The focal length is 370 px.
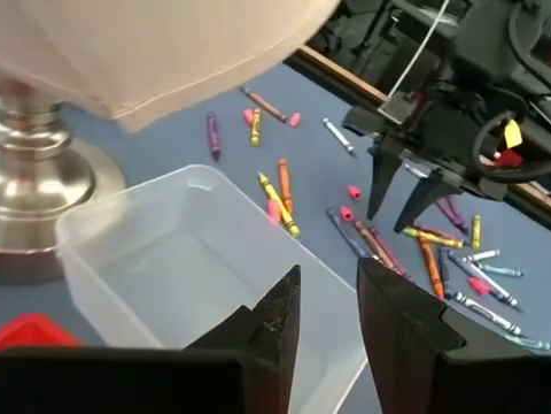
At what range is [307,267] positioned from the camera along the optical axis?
269 millimetres

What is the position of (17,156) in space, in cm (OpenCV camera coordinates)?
(-15.9, -3.1, 23.3)

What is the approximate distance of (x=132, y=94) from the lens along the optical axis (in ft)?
0.502

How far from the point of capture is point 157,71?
5.96 inches

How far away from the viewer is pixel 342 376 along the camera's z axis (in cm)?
23.5

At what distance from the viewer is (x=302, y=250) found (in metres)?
0.267

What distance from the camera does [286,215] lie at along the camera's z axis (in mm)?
381

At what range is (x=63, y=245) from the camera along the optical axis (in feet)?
0.666

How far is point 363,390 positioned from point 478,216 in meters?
0.380

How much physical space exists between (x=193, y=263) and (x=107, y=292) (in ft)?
0.372

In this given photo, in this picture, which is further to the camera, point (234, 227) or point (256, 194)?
point (256, 194)

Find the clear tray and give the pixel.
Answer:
(179, 265)

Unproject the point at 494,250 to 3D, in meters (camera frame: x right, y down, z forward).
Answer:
(0.304, 0.060, 0.504)

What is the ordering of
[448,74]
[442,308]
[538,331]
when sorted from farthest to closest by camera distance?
[538,331], [448,74], [442,308]

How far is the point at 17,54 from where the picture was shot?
0.143 metres

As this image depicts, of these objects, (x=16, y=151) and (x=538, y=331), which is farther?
(x=538, y=331)

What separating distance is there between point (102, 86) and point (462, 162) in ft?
1.121

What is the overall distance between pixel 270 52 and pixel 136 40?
0.057 m
